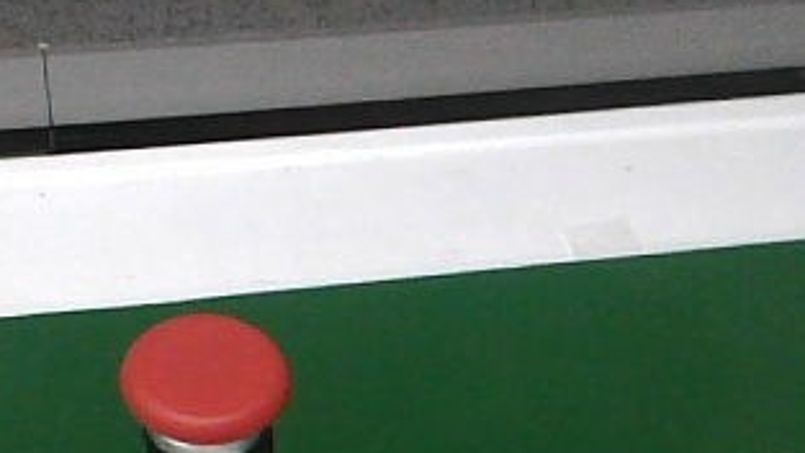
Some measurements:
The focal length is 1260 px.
Is the red-capped button too wide to fit between gripper fingers that open to 20 millimetres?
Answer: yes
Which horizontal direction should the red-capped button be moved so that it is in the centre of the image, not off to one side?
Answer: right
